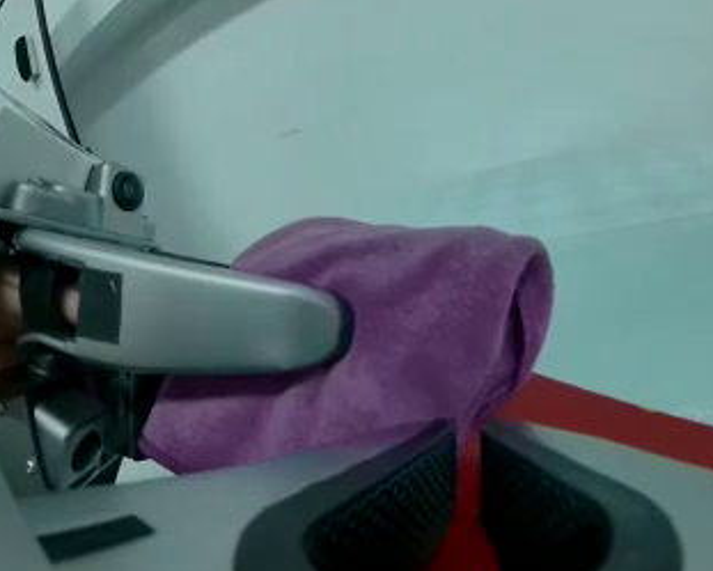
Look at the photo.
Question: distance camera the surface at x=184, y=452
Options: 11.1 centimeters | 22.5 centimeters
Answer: 11.1 centimeters

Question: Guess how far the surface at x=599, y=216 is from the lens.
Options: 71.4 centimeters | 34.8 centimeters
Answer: 34.8 centimeters

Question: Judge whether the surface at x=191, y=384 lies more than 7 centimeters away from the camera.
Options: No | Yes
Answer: Yes

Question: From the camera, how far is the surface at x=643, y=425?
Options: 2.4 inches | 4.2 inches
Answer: 4.2 inches

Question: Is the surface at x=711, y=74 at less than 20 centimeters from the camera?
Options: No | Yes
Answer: No

